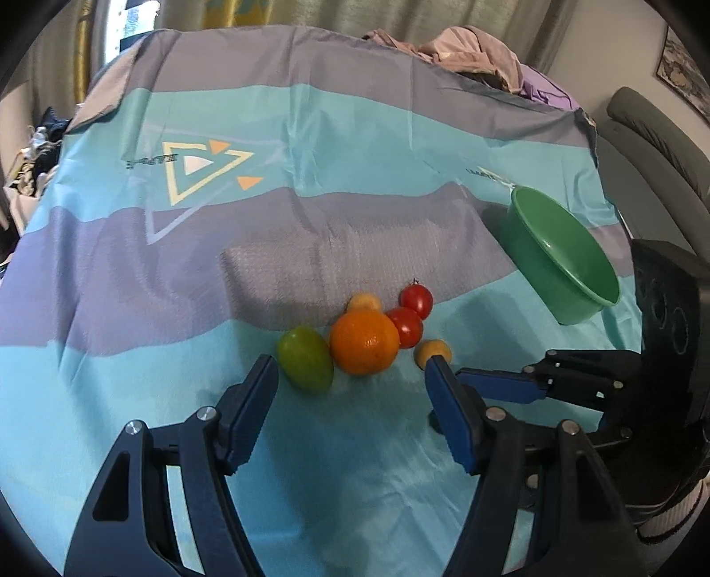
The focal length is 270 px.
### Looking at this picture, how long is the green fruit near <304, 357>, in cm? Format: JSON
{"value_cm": 4.2}

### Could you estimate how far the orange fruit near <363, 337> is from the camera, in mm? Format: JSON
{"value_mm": 162}

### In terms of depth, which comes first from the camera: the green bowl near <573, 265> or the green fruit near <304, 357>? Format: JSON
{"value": "green fruit"}

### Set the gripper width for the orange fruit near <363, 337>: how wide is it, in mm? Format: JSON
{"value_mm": 44}

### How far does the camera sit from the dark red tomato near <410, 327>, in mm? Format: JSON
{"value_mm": 194}

